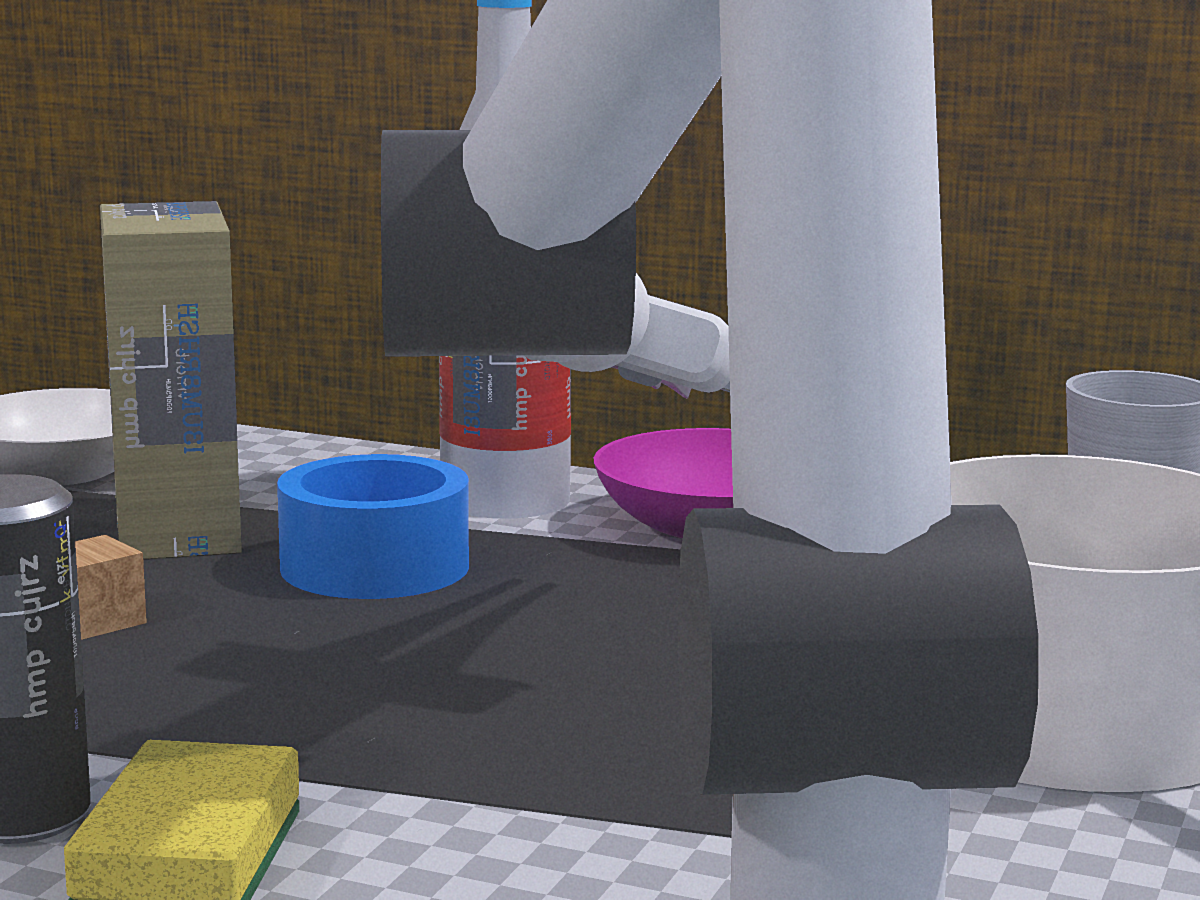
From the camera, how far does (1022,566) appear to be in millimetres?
608

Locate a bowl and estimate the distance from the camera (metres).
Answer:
(57, 424), 1.338 metres

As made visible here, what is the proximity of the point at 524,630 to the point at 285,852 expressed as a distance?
0.827 ft

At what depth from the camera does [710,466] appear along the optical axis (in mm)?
1255

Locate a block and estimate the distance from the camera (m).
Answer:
(109, 586), 1.029 m

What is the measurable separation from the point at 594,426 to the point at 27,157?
53.9 cm

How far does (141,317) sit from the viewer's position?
1.104 m

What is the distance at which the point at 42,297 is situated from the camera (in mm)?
1803

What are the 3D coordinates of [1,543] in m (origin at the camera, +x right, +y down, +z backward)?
(-0.219, 0.034, -0.782)

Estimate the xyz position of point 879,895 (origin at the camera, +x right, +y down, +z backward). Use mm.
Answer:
(82, 130, -626)

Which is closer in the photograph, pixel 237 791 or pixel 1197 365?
pixel 237 791

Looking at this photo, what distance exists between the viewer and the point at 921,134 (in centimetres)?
63.5

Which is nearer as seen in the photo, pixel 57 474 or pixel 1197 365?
pixel 57 474

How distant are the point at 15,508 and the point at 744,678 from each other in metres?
0.321

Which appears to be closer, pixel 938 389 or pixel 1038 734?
pixel 938 389

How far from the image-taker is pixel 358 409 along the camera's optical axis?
171.2 cm

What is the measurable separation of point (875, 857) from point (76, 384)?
4.304 ft

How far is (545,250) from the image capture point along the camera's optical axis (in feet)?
2.541

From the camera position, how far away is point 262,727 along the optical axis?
3.036 ft
